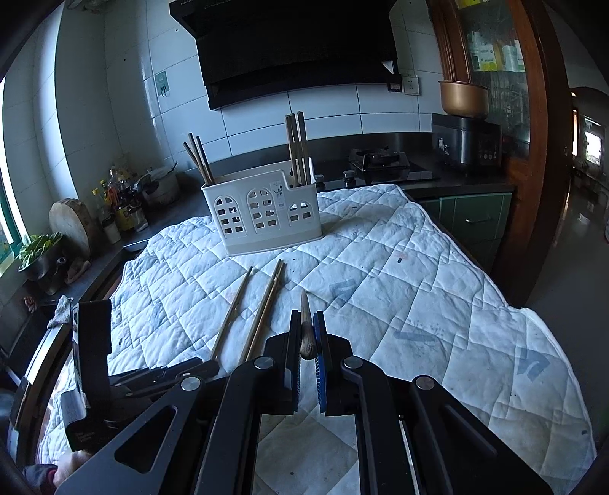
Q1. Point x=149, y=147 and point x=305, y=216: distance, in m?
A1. 1.148 m.

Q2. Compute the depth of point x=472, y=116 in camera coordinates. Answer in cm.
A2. 58.8 cm.

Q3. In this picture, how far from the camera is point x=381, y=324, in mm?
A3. 256 mm.

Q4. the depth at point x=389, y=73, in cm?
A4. 78.6 cm.

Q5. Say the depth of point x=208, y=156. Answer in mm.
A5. 1048 mm.

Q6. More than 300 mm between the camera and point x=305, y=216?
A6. Yep.

